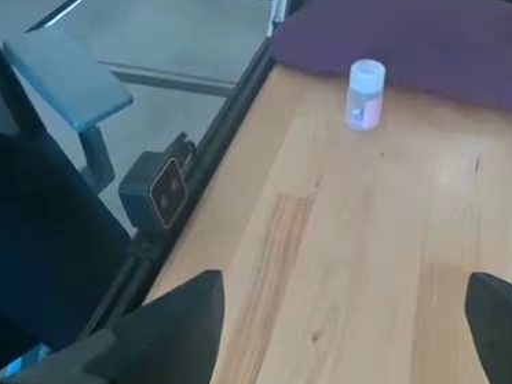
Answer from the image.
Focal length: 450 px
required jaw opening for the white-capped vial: 3.3 centimeters
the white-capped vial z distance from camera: 41.1 centimeters
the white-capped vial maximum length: 6.5 centimeters
